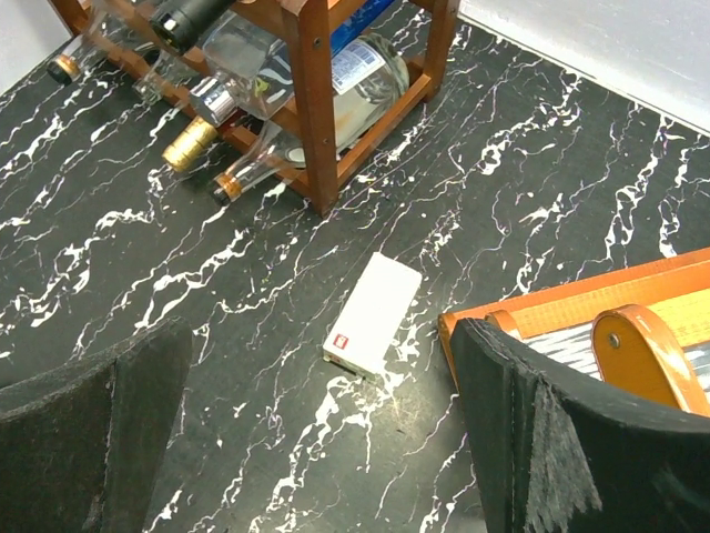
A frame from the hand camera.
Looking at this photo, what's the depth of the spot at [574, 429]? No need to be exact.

8cm

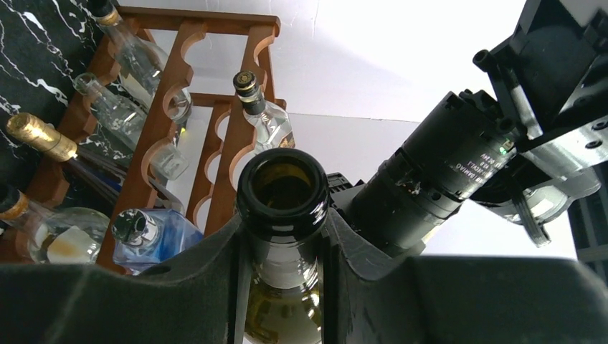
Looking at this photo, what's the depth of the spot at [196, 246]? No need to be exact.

9cm

